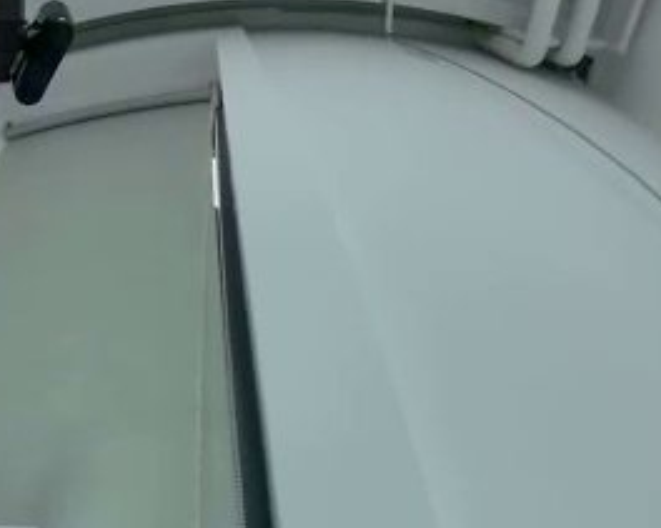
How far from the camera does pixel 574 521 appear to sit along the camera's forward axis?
0.21m

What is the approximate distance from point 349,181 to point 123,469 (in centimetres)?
46.1

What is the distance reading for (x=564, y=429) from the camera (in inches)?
10.32

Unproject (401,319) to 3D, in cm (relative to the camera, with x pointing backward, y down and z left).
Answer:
(-32.1, 4.4, -6.0)

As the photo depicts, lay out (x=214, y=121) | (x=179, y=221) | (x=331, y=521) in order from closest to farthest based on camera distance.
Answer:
(x=331, y=521) < (x=179, y=221) < (x=214, y=121)

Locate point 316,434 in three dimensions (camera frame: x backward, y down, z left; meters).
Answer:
(-0.225, 0.107, 0.006)

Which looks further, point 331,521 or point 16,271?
point 16,271

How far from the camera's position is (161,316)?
0.58 meters

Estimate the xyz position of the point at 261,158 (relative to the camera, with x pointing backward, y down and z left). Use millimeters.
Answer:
(-503, -137, 84)

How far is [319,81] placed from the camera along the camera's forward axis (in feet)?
2.69

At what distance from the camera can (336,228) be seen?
403 mm

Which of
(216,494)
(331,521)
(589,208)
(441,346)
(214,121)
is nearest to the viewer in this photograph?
(331,521)

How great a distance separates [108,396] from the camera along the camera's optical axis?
0.46 metres

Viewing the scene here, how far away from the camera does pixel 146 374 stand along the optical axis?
1.617ft

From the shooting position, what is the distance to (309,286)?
0.33m

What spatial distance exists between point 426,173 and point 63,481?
634 millimetres

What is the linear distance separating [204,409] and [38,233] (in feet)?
1.96

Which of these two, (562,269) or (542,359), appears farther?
(562,269)

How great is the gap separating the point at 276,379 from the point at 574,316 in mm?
308

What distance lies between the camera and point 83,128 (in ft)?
3.59

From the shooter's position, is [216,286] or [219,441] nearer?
[219,441]

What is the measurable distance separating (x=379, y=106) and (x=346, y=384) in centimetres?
60.8

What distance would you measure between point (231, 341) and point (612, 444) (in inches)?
18.78
